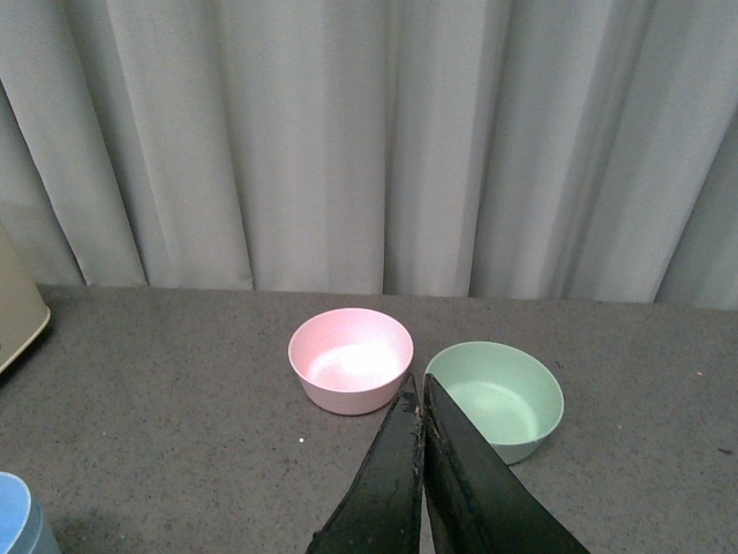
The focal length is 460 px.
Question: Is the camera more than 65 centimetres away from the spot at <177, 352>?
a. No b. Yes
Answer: a

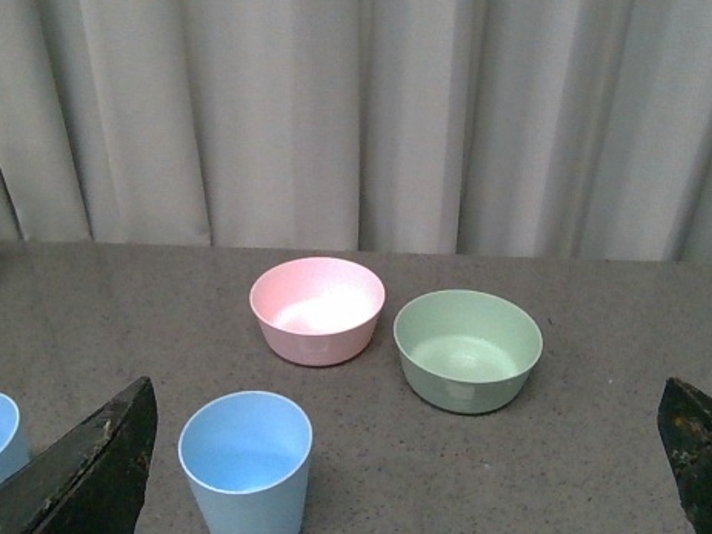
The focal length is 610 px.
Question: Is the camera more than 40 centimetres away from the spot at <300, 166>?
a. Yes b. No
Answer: a

